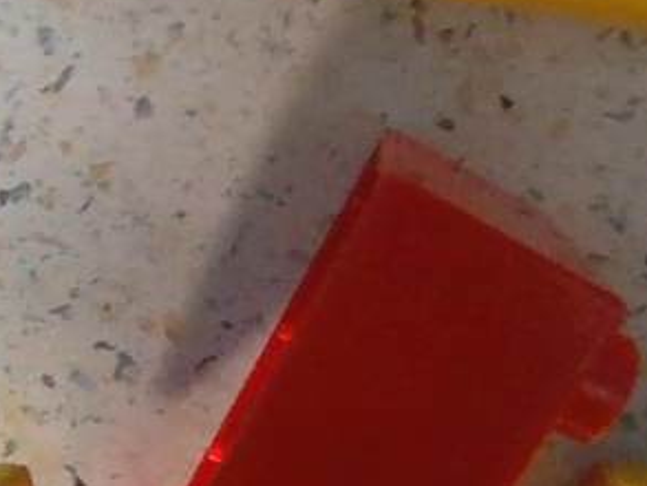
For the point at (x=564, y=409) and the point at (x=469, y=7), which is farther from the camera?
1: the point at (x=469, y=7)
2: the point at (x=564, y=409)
1
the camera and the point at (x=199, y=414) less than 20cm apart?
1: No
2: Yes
2
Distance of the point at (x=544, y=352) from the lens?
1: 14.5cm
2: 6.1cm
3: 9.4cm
2
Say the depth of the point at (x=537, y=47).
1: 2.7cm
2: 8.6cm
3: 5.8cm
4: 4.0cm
2
